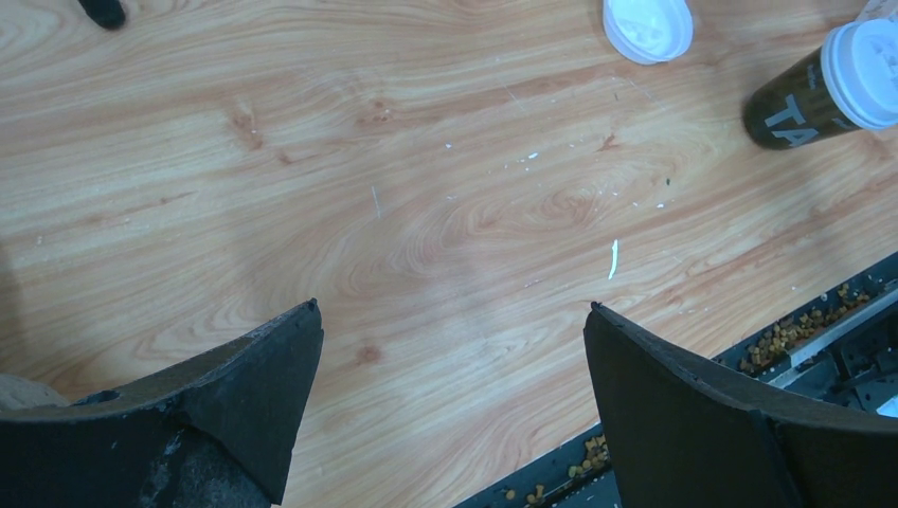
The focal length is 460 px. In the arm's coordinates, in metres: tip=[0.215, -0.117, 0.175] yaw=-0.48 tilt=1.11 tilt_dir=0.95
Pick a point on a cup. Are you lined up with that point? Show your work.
Cup: pixel (830, 97)
Spot straight below the gripper: (382, 331)
Offset right in the picture ≈ 0.336 m
Offset up in the picture ≈ 0.188 m
Picture right, in the arm's axes = (cos(yaw), sin(yaw)) = (cos(-0.48), sin(-0.48)) = (0.887, -0.462)
Picture up, in the arm's axes = (-sin(yaw), cos(yaw)) = (0.462, 0.887)
Move = offset right × picture right + offset up × picture up = 0.336 × (0.887, -0.462) + 0.188 × (0.462, 0.887) = (0.385, 0.012) m
New position = tip + move = (0.215, -0.117) + (0.385, 0.012) = (0.600, -0.105) m
Length of the move = √(0.385² + 0.012²) = 0.385 m
Lined up (within 0.02 m)? 0.385 ≥ 0.02, so no
